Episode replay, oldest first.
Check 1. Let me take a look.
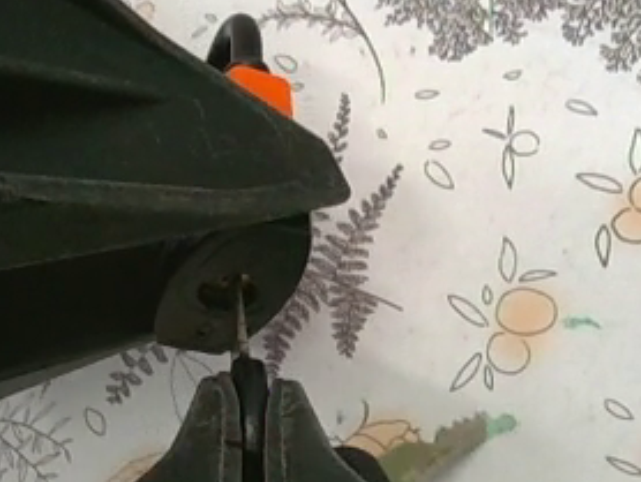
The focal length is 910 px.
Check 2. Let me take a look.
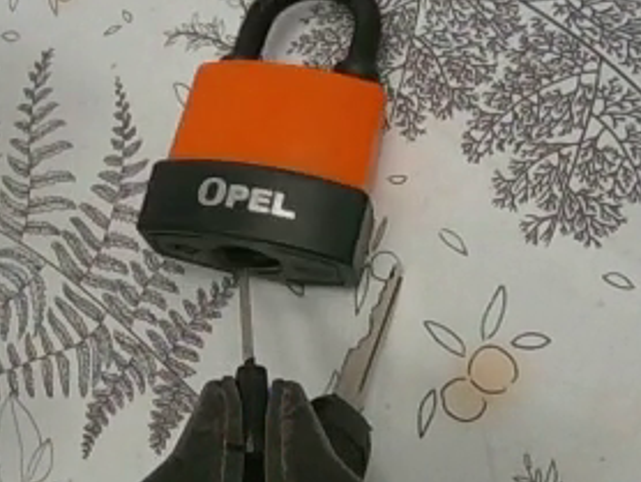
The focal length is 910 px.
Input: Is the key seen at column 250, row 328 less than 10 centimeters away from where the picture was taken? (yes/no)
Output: No
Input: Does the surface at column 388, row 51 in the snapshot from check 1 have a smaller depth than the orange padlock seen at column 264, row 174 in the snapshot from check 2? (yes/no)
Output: No
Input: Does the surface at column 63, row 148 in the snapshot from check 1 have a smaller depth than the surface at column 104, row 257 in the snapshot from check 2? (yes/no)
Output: Yes
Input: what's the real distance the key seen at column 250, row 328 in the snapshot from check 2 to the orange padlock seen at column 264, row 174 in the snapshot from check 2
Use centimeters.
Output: 3.8
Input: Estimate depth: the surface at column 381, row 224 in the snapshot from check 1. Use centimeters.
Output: 22.0
